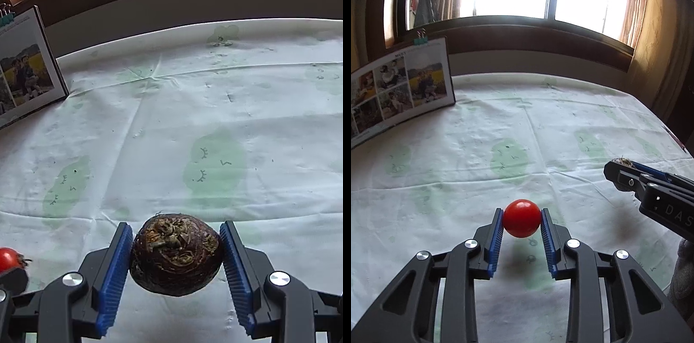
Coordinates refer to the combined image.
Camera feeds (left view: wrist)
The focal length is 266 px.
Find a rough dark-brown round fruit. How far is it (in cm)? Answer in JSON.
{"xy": [176, 258], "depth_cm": 10.1}
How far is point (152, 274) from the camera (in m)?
0.102
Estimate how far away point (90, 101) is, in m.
0.305
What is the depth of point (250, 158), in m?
0.185
